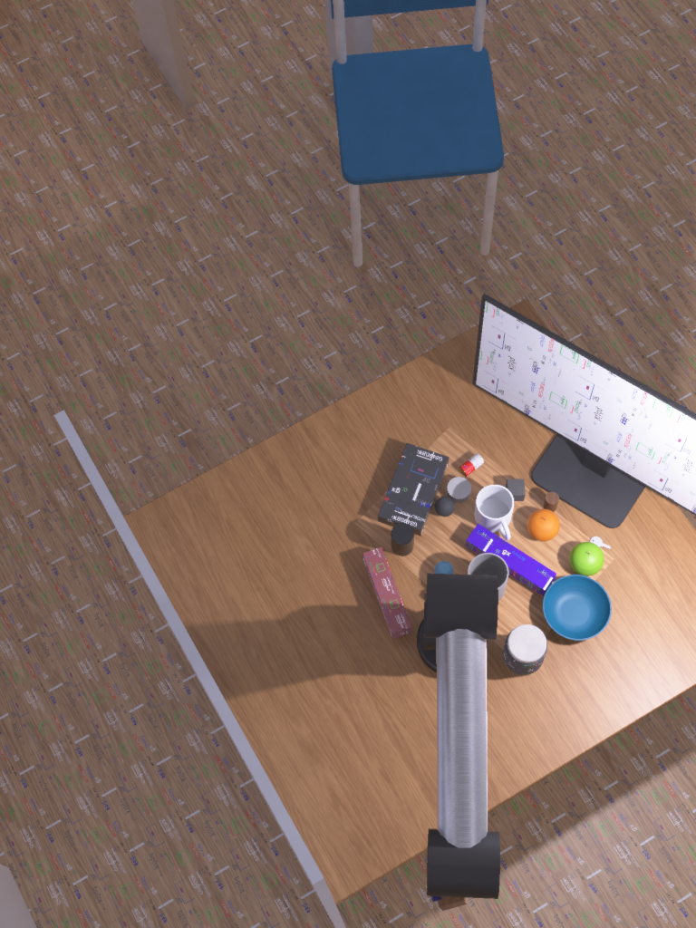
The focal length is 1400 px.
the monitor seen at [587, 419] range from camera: 2.79 meters.
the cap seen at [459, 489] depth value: 2.98 meters.
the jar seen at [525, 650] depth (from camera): 2.76 meters.
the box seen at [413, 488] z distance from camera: 2.97 meters.
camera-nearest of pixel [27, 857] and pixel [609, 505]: Pixel [609, 505].
